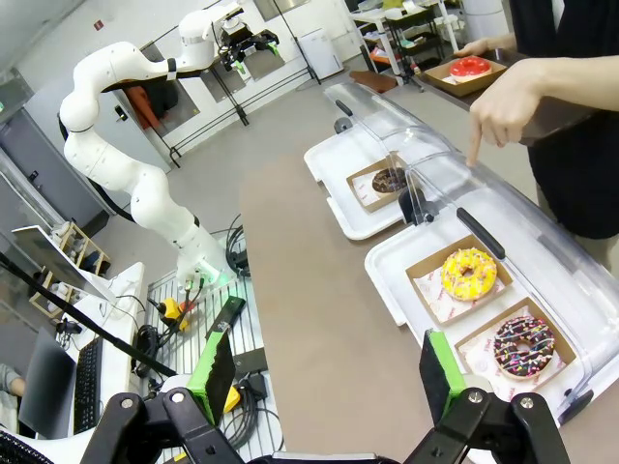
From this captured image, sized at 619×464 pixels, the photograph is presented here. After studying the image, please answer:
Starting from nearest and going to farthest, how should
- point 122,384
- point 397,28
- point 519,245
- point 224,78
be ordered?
point 519,245 < point 122,384 < point 397,28 < point 224,78

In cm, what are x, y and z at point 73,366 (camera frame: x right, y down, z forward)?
(-84.2, 45.0, 98.3)

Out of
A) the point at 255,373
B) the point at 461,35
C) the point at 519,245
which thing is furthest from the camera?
the point at 461,35

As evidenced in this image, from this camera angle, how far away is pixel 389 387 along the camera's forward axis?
50.9 centimetres

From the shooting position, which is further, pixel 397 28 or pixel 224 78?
pixel 224 78

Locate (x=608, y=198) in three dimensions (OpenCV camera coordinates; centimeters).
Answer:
(50.6, -7.0, 43.8)

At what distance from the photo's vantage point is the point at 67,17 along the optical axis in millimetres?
2725

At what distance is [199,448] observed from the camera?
0.248ft

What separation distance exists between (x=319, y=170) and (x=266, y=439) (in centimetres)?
70.0

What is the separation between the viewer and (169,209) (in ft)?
3.059

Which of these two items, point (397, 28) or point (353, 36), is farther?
point (353, 36)

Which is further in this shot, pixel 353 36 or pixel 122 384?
pixel 353 36

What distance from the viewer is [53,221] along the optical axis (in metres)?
3.168

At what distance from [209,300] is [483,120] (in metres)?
0.926

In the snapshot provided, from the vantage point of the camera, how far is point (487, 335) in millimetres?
465

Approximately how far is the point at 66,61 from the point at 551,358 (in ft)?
15.514

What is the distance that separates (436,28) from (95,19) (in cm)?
367.5

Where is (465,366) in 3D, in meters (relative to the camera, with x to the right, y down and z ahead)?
(0.228, 0.187, 0.459)

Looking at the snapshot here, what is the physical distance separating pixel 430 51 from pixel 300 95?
1636mm

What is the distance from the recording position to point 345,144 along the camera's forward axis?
1.002 metres

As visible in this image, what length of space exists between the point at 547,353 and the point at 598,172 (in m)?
0.307

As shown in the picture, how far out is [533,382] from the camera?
38.5 cm

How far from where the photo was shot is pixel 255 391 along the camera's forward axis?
29.71 inches
